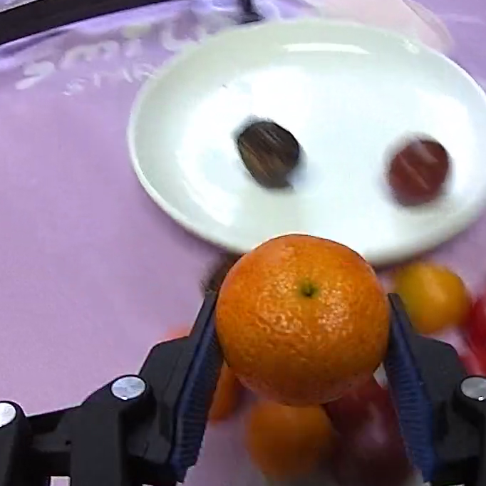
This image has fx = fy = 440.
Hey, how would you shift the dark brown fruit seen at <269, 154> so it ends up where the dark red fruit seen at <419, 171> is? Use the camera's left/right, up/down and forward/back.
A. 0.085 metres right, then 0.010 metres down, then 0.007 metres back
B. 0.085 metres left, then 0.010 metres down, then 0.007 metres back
A
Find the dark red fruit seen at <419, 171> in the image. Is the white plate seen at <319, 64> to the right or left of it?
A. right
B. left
B
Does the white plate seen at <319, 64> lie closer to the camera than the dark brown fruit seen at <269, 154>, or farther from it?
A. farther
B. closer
A
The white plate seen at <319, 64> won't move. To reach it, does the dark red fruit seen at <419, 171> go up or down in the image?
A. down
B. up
B
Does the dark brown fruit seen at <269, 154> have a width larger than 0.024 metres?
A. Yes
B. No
A
